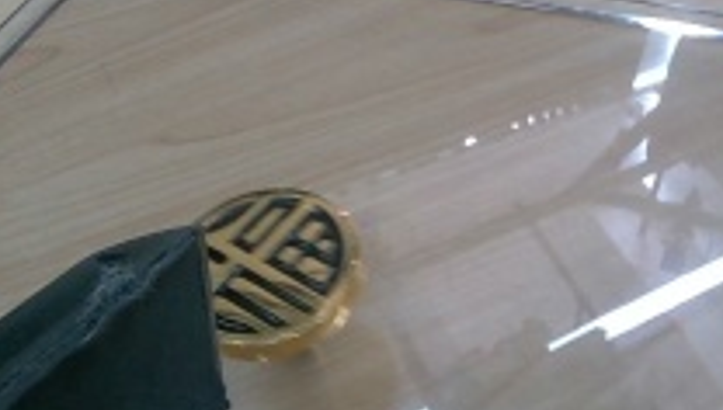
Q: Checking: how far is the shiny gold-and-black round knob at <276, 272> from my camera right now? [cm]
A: 13.3cm.
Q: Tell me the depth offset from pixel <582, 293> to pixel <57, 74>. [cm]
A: 7.0cm.
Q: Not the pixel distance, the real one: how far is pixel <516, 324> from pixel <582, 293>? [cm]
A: 1.6cm.
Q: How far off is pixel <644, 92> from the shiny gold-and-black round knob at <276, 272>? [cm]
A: 11.4cm.
